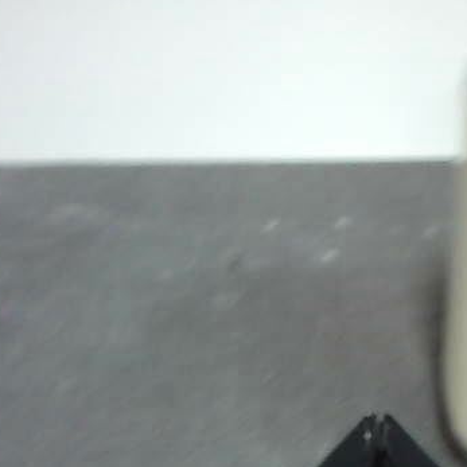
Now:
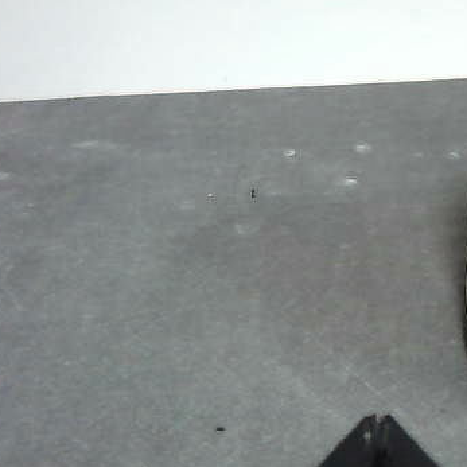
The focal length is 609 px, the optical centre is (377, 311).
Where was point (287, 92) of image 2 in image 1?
[270, 165]
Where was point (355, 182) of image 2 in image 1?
[335, 256]
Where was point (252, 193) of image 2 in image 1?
[233, 264]
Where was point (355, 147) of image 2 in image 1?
[335, 222]
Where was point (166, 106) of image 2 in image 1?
[150, 174]
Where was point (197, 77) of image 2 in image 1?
[182, 147]
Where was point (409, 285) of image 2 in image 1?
[386, 362]
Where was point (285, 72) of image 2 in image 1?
[269, 146]
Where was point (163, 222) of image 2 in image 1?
[144, 291]
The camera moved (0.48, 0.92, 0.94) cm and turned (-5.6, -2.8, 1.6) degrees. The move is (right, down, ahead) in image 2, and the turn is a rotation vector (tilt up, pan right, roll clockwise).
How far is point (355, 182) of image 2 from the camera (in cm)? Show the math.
In image 1: (335, 256)
Lens distortion: small
With the camera's turn undone = (335, 256) rotated by (5.6, 2.8, -1.6) degrees = (362, 196)
Parallax in y = 196 − 182 = 14 px
Pixels from centre = 196 − 311 = -115 px
Depth = (focal length × move down − pixels from centre × move ahead) / parallax = (609 × 0.92 − (-115) × 0.94) / 14 = (560.28 − (-108.1)) / 14 = 668.38 / 14 = 47.7 cm
